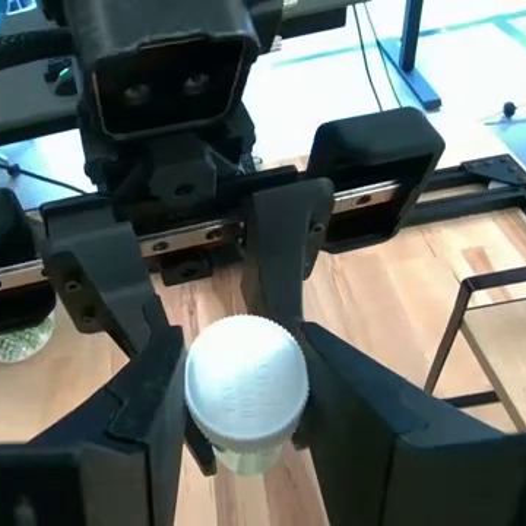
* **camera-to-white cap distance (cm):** 9
